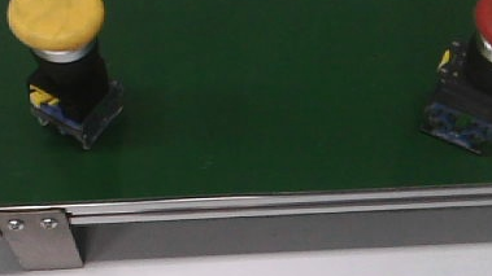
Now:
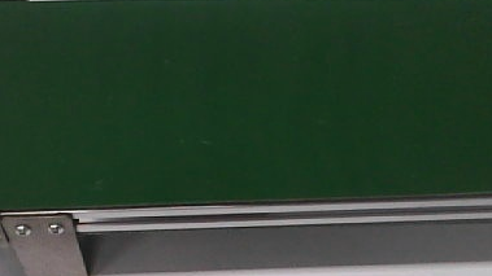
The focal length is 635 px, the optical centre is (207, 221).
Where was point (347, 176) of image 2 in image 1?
[343, 166]
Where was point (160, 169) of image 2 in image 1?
[153, 159]
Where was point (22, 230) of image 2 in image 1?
[15, 224]
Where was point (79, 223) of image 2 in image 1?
[73, 216]
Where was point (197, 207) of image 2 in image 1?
[192, 200]
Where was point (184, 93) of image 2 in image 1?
[177, 78]
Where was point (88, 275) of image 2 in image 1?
[83, 262]
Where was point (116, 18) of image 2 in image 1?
out of view
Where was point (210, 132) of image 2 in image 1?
[205, 120]
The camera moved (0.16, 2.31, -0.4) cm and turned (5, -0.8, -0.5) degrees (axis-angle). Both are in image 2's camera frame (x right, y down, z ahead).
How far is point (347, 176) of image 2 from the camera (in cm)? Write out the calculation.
Match in image 1: (343, 166)
Lens distortion: small
With the camera's turn undone = (343, 166) rotated by (-5, 0.8, 0.5) degrees = (352, 223)
Disparity in y = 223 - 176 = 47 px
Pixels from centre = 223 - 221 = 2 px
Depth = (focal length × move down - pixels from centre × move ahead) / disparity = (635 × 2.31 - 2 × (-0.4)) / 47 = (1466.85 - (-0.8)) / 47 = 1467.65 / 47 = 31.2 cm
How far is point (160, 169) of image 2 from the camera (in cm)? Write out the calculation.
Match in image 1: (153, 159)
Lens distortion: small
With the camera's turn undone = (153, 159) rotated by (-5, 0.8, 0.5) degrees = (162, 214)
Disparity in y = 214 - 169 = 45 px
Pixels from centre = 214 - 221 = -7 px
Depth = (focal length × move down - pixels from centre × move ahead) / disparity = (635 × 2.31 - (-7) × (-0.4)) / 45 = (1466.85 - 2.8) / 45 = 1464.05 / 45 = 32.5 cm
